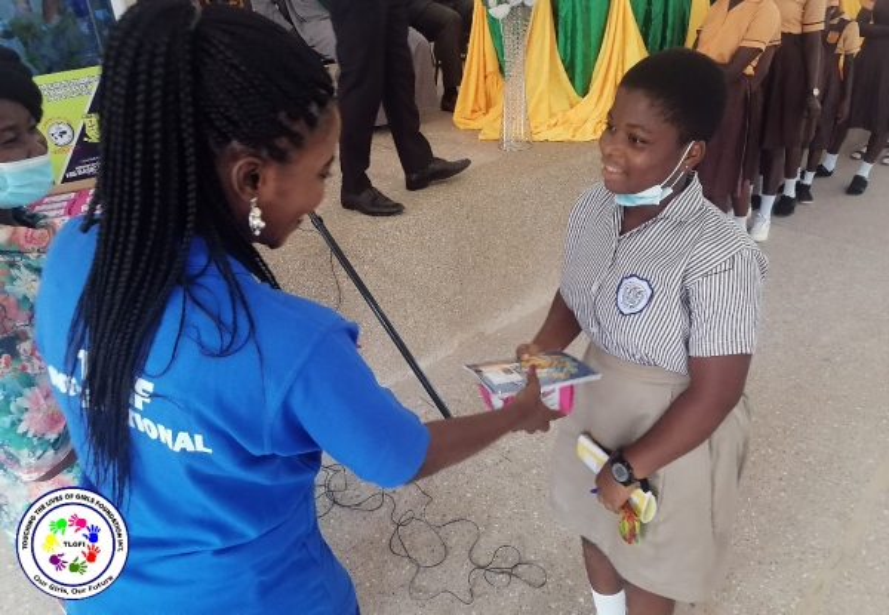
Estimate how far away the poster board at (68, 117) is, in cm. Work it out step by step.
Edge pixels: (50, 73), (60, 183)
True span ≈ 31.0 cm
Span in the image = √((60 - 50)² + (183 - 73)²) = 110 px
Focal length ≈ 660 px
Depth = focal length · true span / span in the image = 660 · 31.0 / 110 = 186.0 cm
